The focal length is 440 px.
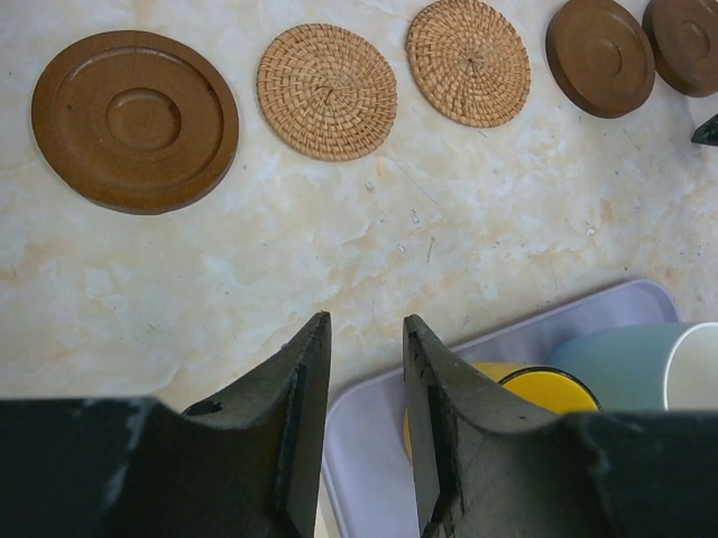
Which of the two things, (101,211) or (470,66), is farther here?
(470,66)

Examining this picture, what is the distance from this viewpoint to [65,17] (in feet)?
0.84

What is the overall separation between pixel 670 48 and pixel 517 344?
0.32 metres

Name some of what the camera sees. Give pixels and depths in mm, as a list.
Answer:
- coasters [327, 92]: 294 mm
- lavender tray [365, 460]: 269 mm
- light blue cup [628, 359]: 247 mm
- yellow cup [550, 390]: 227 mm

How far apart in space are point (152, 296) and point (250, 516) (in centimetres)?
21.8

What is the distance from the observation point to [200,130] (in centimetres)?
26.2

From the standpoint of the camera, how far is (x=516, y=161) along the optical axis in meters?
0.34

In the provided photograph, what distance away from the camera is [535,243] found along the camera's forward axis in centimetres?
33.4

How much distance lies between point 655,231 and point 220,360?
36.6 centimetres

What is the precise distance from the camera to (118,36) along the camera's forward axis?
0.25 meters

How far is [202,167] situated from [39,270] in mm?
103

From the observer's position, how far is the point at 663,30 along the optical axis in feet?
1.31

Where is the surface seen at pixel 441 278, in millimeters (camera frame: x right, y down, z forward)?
(53, 6, 306)

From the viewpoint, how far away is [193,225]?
0.26m

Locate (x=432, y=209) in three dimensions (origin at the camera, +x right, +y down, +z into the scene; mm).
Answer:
(48, -43, 312)

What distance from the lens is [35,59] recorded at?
0.812 feet

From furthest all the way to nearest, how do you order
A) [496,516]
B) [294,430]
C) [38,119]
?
[38,119]
[294,430]
[496,516]
